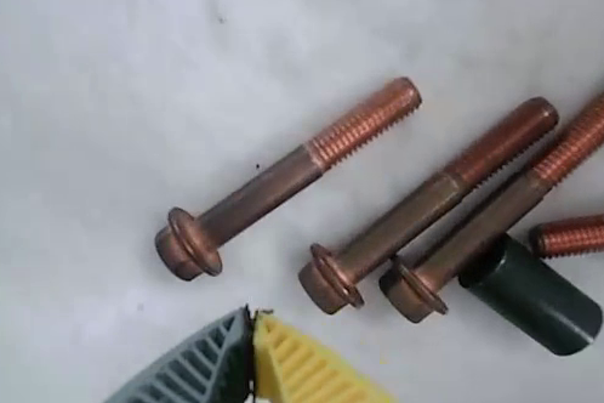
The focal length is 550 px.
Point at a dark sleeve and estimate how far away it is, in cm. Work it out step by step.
Pixel: (531, 296)
Endpoints: (481, 257), (592, 342)
Size in pixels = √((592 - 481)² + (342 - 257)²) = 140 px
True size ≈ 3.7 cm
Depth = focal length · true size / size in pixels = 550 · 3.7 / 140 = 14.5 cm
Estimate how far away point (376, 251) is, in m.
0.147
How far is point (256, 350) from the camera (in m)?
0.121
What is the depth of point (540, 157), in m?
0.145
